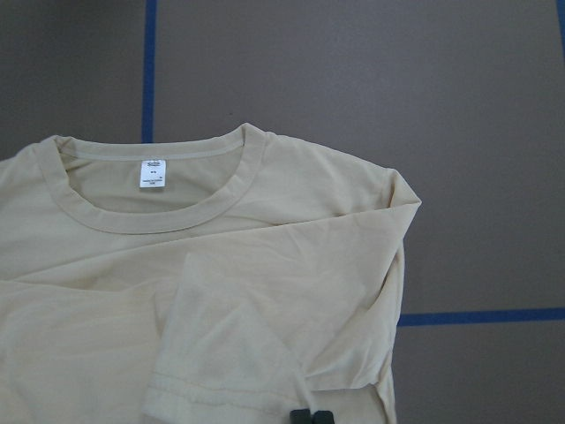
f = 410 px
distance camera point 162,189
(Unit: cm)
35.7 cm
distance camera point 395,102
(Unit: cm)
37.8 cm
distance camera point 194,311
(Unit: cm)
32.9 cm
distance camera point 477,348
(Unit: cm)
34.5 cm
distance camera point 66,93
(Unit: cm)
36.8 cm
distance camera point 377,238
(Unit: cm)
34.4 cm
